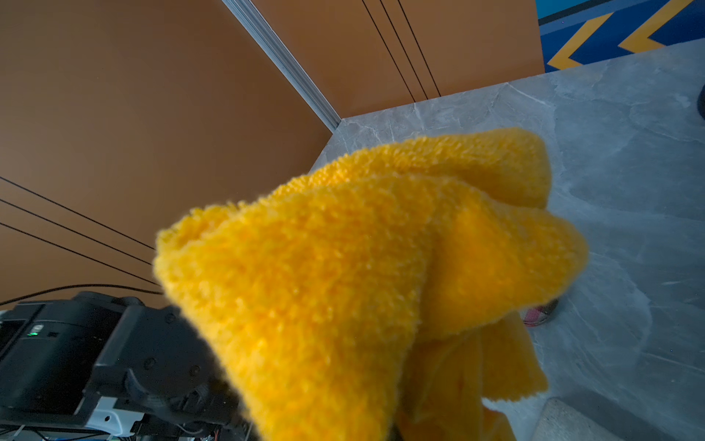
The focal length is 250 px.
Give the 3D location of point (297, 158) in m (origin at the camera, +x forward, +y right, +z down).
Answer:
(0.851, -0.162, -0.183)

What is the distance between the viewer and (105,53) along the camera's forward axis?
1.767ft

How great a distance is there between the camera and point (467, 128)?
473 mm

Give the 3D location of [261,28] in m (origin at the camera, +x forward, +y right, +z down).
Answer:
(0.702, -0.237, -0.496)

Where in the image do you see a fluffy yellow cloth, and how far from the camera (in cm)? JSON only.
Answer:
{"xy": [362, 274], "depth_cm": 5.1}

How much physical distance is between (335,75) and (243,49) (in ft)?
0.882

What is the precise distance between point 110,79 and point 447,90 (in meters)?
0.761

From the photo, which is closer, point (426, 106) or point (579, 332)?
point (579, 332)

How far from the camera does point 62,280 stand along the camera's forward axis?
1.811ft

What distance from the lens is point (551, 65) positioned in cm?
42.5

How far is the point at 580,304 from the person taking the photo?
248 mm

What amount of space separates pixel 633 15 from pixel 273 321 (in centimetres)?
56.2

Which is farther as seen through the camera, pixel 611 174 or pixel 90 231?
pixel 90 231

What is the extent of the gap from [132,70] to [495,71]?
0.794m

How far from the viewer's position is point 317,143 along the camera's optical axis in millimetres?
888

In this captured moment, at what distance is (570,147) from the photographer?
1.096 feet

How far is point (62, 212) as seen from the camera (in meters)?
0.535

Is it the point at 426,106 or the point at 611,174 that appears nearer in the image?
the point at 611,174
